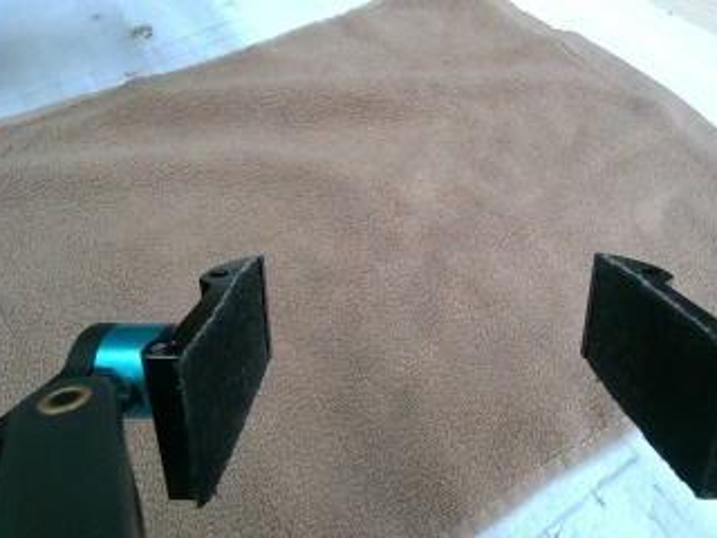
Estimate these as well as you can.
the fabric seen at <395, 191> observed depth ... 26.8 cm.
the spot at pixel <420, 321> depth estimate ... 22.2 cm.
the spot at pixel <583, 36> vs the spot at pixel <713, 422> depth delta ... 26.7 cm.
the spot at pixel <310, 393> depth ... 20.7 cm.
